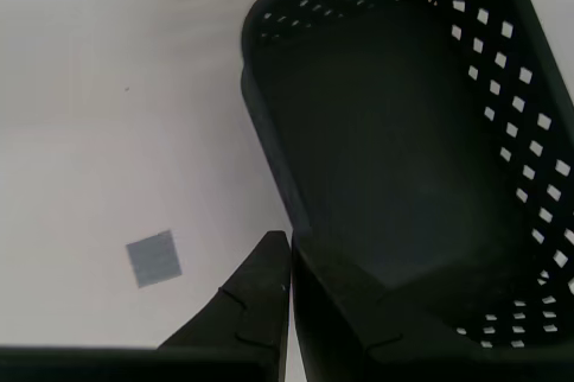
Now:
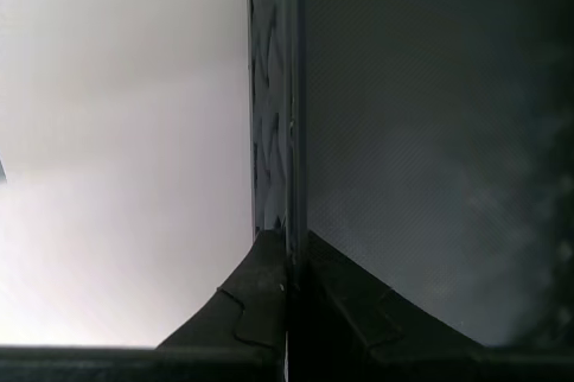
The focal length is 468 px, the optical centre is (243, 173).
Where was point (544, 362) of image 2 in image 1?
on the gripper
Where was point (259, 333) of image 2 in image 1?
on the gripper
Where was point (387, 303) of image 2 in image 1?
on the gripper
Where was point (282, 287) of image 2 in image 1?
on the gripper
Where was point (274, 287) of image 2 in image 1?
on the gripper
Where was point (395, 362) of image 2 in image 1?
on the gripper
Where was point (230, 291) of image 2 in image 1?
on the gripper
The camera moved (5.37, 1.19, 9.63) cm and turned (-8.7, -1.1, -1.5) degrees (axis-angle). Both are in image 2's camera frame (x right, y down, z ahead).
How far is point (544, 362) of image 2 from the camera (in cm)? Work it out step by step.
Match in image 1: it moves with the camera, so can't triangulate
Depth ≈ 3.4 cm
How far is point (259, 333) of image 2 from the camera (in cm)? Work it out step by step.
Match in image 1: it moves with the camera, so can't triangulate
Depth ≈ 6.0 cm
